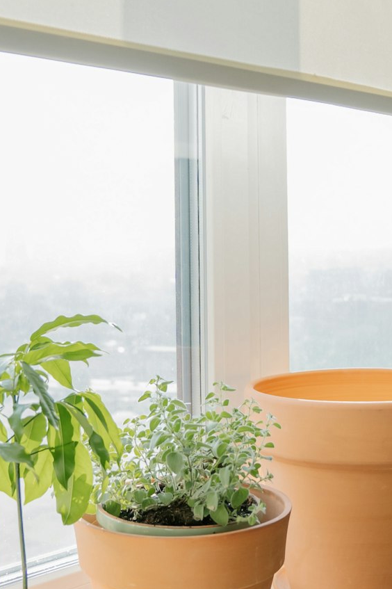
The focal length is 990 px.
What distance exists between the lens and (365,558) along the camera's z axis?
0.90m

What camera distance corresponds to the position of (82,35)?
2.17 feet

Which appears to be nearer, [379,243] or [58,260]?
[58,260]

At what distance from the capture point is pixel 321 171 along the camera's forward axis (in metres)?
1.18

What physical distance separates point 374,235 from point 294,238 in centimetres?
18

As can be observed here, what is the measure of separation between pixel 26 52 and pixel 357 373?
22.5 inches

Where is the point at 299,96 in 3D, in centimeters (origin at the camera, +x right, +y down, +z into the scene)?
(9, -17, 82)

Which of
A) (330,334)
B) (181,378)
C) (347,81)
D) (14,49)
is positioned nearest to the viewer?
(14,49)

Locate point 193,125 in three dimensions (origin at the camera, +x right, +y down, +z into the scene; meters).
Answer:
(0.00, -0.17, 1.01)

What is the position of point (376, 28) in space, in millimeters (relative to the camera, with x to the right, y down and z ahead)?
(166, -244, 882)

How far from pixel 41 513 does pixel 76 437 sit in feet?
0.92

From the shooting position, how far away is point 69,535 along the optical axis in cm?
97

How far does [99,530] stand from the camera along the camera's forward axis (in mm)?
740

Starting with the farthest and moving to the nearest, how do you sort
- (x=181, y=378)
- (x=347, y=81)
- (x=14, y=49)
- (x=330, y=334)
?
(x=330, y=334)
(x=181, y=378)
(x=347, y=81)
(x=14, y=49)

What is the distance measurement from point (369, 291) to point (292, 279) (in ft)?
0.54

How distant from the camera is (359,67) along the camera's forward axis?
0.87 metres

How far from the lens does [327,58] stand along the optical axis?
836mm

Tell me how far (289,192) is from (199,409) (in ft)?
0.90

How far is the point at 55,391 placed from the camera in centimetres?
94

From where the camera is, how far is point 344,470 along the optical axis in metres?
0.87

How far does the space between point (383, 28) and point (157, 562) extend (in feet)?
1.64

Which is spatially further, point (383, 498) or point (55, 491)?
point (383, 498)
